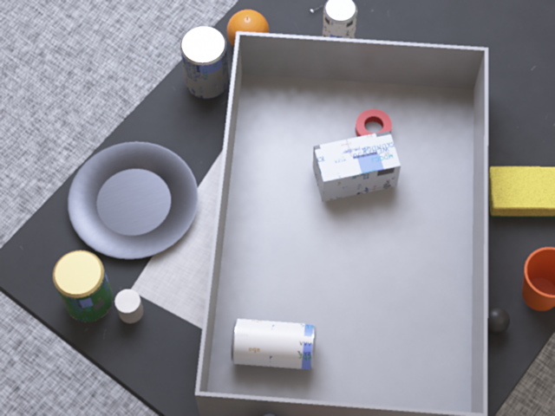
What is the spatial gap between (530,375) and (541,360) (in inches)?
1.76

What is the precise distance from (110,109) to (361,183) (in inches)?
48.32

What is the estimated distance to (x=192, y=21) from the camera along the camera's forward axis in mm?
3027

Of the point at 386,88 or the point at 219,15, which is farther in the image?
the point at 219,15

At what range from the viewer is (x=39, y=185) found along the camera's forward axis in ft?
9.259

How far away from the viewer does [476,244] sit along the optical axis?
1.784 meters

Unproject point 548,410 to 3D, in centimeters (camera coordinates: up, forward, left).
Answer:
(-44.6, 257.4, -59.7)

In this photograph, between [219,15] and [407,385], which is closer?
[407,385]

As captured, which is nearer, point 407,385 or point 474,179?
point 407,385

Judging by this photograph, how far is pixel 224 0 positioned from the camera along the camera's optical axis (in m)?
3.055

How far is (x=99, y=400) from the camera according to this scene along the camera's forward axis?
258.8 centimetres

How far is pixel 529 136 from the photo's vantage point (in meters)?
1.916

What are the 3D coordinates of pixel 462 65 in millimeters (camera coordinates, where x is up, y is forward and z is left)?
(231, 1891, -300)

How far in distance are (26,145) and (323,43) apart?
48.13 inches

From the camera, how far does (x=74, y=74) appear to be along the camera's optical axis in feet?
9.703

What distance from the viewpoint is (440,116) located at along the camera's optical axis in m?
1.930

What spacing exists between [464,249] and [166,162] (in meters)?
0.494
